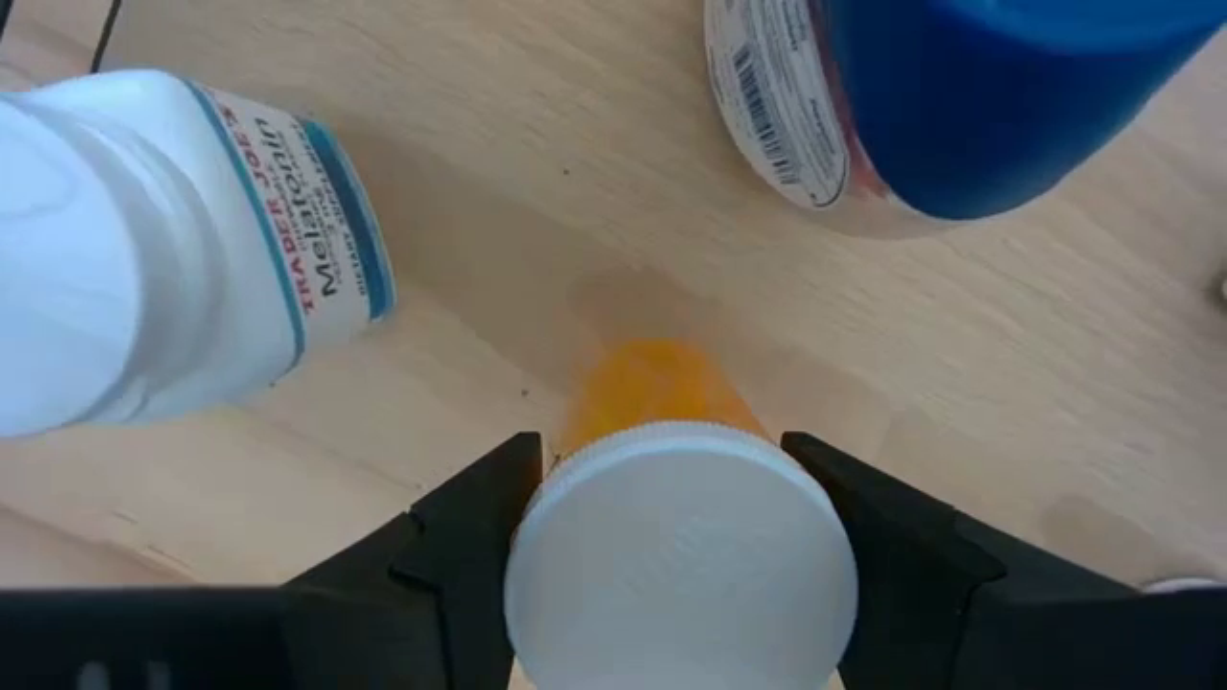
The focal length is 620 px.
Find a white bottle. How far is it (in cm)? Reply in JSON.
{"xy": [173, 250], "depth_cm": 7.4}
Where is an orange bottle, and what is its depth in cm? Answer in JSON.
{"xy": [660, 528], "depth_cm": 7.3}
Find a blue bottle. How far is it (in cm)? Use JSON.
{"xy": [978, 96], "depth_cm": 7.0}
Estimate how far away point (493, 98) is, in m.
0.147
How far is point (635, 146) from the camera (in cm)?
15.0
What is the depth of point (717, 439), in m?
0.073
